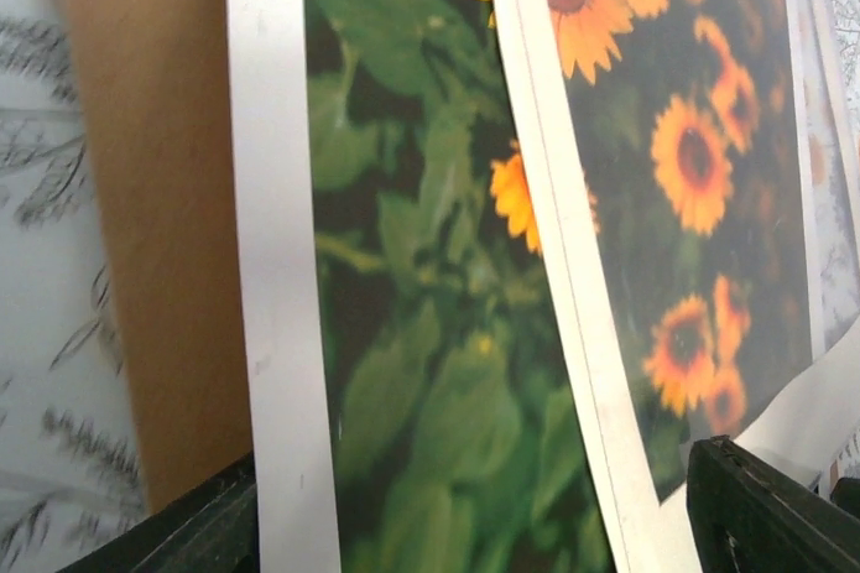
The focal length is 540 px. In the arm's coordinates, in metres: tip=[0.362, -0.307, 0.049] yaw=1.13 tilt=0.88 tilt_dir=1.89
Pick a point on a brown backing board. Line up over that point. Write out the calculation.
Brown backing board: pixel (149, 37)
Where the gripper would land: (400, 442)
Offset right in the picture ~ -0.053 m
Offset up in the picture ~ 0.079 m
Picture right, in the arm's axes = (cos(yaw), sin(yaw)) = (cos(1.13), sin(1.13)) = (0.427, 0.904)
Picture up, in the arm's axes = (-sin(yaw), cos(yaw)) = (-0.904, 0.427)
Move = offset right * picture right + offset up * picture up = -0.053 * (0.427, 0.904) + 0.079 * (-0.904, 0.427) = (-0.094, -0.014) m
Goal = tip + move = (0.362, -0.307) + (-0.094, -0.014) = (0.268, -0.321) m
Length of the move = sqrt((-0.094)**2 + (-0.014)**2) = 0.095 m
Lined up before the move (within 0.02 m)? 0.095 >= 0.02, so no
